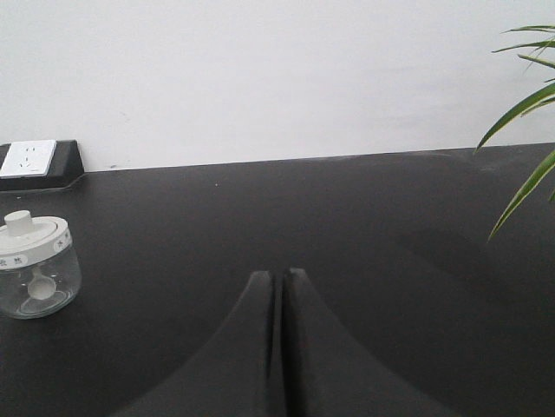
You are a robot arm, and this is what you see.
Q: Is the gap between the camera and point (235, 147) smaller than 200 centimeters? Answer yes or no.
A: Yes
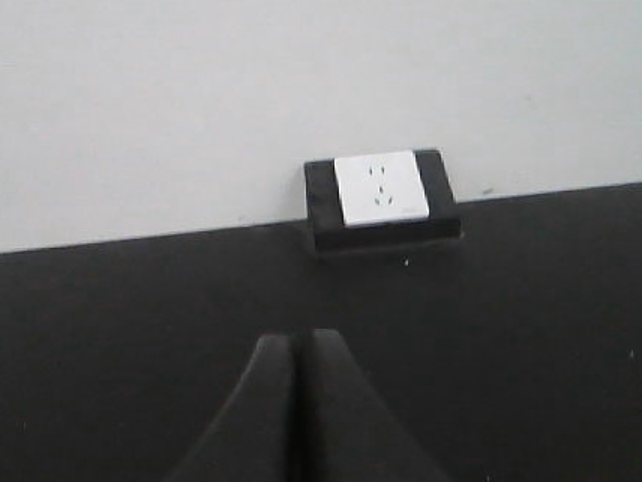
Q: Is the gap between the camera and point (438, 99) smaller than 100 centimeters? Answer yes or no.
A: Yes
